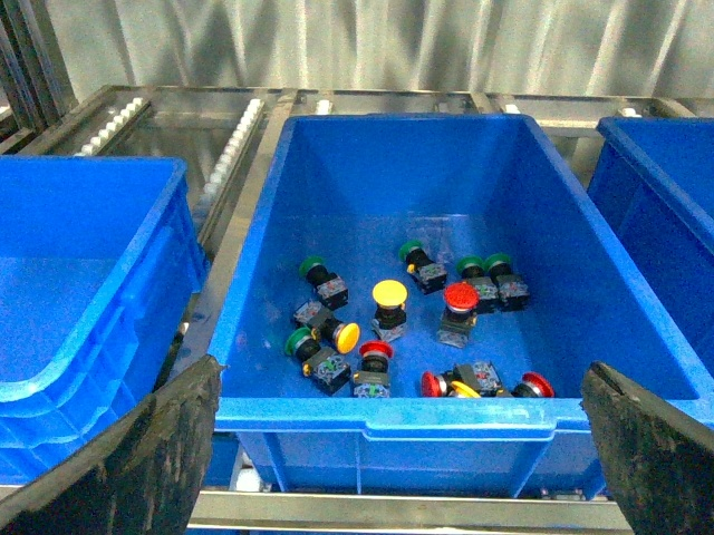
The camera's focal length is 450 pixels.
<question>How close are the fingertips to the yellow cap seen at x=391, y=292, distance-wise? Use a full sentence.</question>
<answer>Measured at the fingertips, my distance to the yellow cap seen at x=391, y=292 is 43.5 centimetres.</answer>
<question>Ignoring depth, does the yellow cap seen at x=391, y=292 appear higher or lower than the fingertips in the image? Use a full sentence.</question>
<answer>The yellow cap seen at x=391, y=292 is higher in the image.</answer>
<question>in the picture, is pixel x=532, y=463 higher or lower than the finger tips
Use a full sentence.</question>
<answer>Pixel x=532, y=463 is lower in the picture.</answer>
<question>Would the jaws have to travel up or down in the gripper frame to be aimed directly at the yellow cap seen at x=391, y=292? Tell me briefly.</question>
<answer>Go down.</answer>
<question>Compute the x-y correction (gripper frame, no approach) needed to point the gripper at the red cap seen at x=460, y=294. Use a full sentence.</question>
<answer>Move the gripper 11.4 centimetres to the right and 21.4 centimetres down.</answer>
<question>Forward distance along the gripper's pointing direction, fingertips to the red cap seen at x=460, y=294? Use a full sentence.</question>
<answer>Measured along the approach axis, the fingertips are short of the red cap seen at x=460, y=294 by 36.5 centimetres.</answer>
